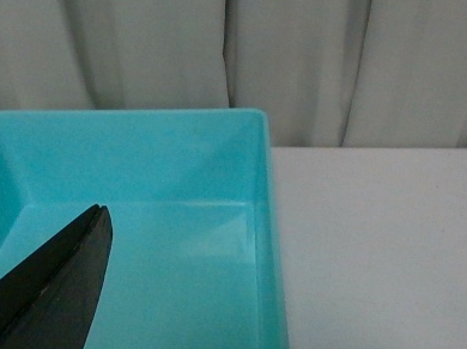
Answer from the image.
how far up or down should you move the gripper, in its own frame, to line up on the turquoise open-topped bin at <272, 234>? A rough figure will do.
down 14 cm

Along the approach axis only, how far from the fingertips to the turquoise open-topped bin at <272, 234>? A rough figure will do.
13 cm

